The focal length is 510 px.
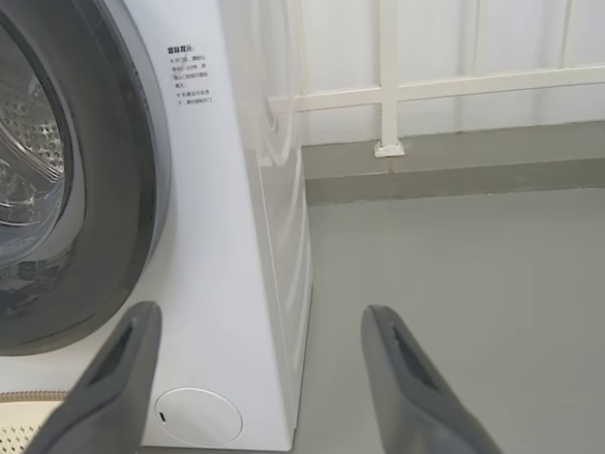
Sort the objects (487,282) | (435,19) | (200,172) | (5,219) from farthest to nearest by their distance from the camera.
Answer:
(435,19) → (487,282) → (5,219) → (200,172)

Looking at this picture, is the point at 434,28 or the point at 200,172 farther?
the point at 434,28

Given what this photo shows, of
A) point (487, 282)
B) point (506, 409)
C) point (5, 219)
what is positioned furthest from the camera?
point (487, 282)

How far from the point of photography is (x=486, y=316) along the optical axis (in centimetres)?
79.4

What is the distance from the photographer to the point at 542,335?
745mm

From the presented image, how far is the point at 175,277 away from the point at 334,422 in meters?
0.299

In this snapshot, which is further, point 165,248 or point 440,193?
point 440,193

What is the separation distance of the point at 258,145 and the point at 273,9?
194 mm

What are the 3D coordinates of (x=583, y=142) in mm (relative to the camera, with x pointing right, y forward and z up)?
(595, 1149, 180)

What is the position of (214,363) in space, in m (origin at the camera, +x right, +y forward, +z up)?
(-0.092, 0.518, -0.142)

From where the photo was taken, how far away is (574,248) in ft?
3.071

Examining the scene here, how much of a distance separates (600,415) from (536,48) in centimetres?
79.2

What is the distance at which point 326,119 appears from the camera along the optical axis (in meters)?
1.181

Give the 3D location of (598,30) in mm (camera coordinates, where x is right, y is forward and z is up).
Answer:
(601, 1100, 402)

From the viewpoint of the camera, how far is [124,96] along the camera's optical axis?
1.159ft

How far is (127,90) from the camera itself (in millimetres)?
353

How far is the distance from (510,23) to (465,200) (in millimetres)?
374

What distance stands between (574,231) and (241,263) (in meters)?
0.762

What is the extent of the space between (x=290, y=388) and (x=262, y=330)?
12.4 cm

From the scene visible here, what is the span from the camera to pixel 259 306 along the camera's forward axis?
480 mm

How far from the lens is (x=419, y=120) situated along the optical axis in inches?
48.30

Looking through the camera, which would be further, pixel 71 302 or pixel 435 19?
pixel 435 19

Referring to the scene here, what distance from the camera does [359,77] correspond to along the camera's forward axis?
1.124 m
